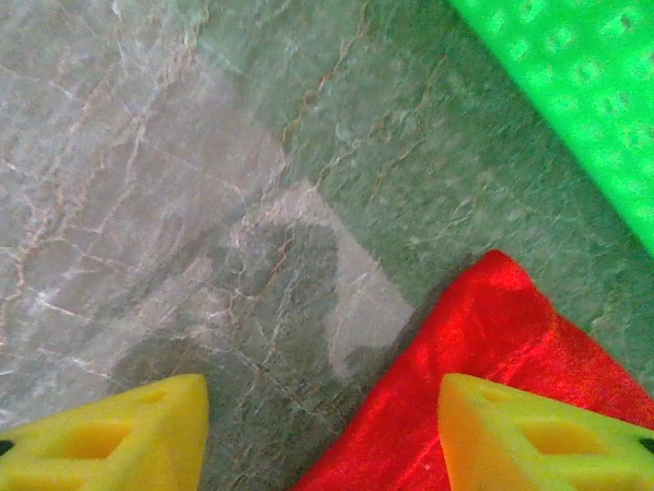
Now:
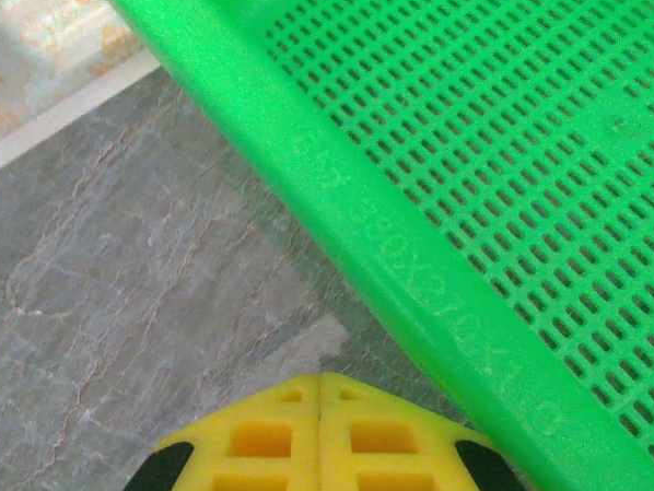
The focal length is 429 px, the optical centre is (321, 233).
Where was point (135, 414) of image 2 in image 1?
[131, 294]
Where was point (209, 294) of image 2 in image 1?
[236, 97]
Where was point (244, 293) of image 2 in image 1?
[296, 96]
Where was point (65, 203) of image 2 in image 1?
out of view
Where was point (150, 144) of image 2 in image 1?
out of view
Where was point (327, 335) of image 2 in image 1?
[432, 157]
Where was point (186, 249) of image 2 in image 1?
[186, 23]
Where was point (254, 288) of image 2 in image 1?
[311, 87]
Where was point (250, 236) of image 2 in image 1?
[297, 4]
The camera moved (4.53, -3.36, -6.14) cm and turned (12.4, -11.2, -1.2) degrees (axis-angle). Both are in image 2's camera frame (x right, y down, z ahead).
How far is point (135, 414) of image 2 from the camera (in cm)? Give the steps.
Match in image 1: (131, 294)
Lens distortion: small
With the camera's turn undone = (131, 294) rotated by (-12.4, 11.2, 1.2) degrees = (215, 383)
Disparity in x = 215 - 135 = 80 px
Pixels from centre = 215 - 321 = -106 px
Depth = (focal length * move right - pixels from centre * move ahead) / disparity = (429 * 4.53 - (-106) * (-6.14)) / 80 = (1943.37 - 650.84) / 80 = 1292.53 / 80 = 16.2 cm
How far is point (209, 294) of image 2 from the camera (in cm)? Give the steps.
Match in image 1: (236, 97)
Lens distortion: small
With the camera's turn undone = (236, 97) rotated by (-12.4, 11.2, 1.2) degrees = (325, 195)
Disparity in x = 325 - 209 = 116 px
Pixels from centre = 325 - 321 = 4 px
Depth = (focal length * move right - pixels from centre * move ahead) / disparity = (429 * 4.53 - 4 * (-6.14)) / 116 = (1943.37 - (-24.56)) / 116 = 1967.93 / 116 = 17.0 cm
